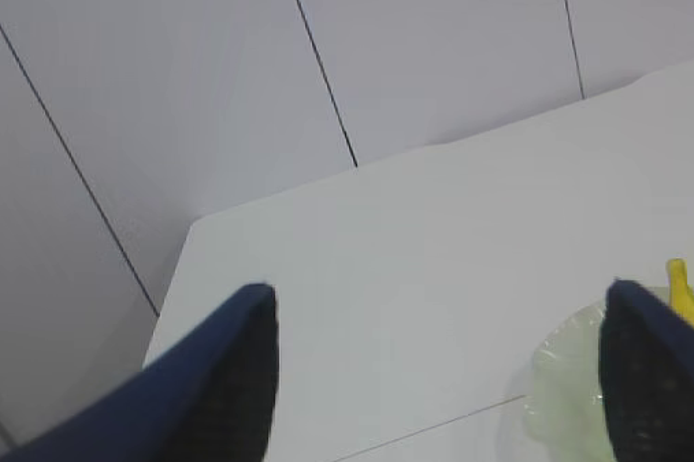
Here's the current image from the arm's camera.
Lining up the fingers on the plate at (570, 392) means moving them eleven centimetres to the right and twenty-nine centimetres down.
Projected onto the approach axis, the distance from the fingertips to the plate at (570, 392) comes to thirty-two centimetres.
